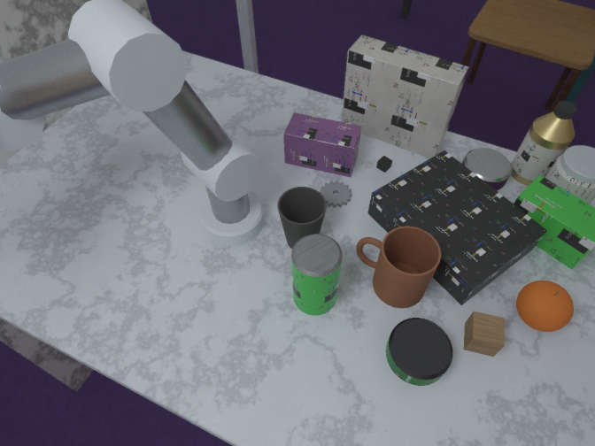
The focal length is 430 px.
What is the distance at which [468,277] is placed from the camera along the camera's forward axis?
60.8 cm

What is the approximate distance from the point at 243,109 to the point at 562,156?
602 millimetres

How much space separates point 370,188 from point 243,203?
24.5cm

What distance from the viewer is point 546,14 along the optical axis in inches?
65.33

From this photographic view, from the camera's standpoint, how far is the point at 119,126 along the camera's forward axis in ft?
2.914

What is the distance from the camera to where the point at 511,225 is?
2.170ft

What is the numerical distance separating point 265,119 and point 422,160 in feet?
1.076

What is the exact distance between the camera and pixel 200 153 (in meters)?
0.550

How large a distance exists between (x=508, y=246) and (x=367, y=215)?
0.744 feet

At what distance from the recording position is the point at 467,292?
0.613 metres

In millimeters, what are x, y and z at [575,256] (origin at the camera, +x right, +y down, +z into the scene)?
(429, 51, 657)

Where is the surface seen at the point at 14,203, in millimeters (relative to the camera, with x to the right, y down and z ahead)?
(-491, -35, 771)

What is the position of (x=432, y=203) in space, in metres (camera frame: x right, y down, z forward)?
(0.216, -0.030, 0.688)

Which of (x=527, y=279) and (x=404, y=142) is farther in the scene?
(x=404, y=142)

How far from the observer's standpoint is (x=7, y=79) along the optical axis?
1.445ft

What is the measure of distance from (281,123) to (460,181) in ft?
1.236

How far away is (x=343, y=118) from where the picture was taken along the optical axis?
0.865 metres

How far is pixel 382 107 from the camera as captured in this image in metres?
0.796

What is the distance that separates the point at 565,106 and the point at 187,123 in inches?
23.07
